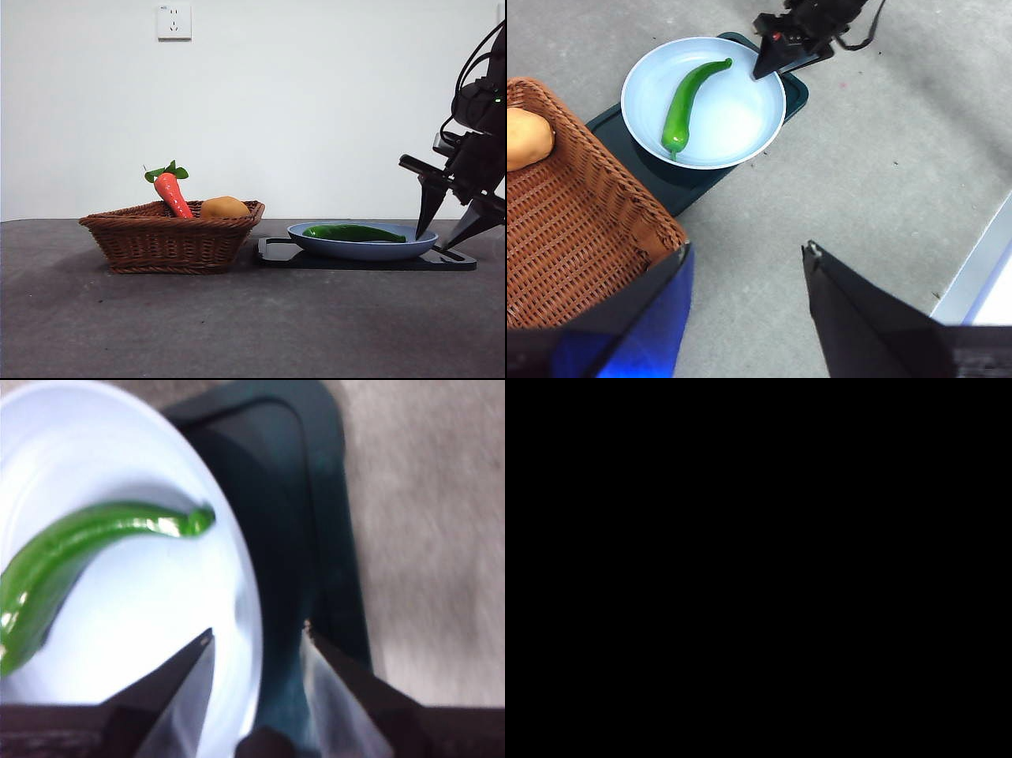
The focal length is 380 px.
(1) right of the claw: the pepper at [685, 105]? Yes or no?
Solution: No.
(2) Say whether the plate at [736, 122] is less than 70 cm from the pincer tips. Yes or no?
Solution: Yes.
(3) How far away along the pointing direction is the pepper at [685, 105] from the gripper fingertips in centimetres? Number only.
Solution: 34.3
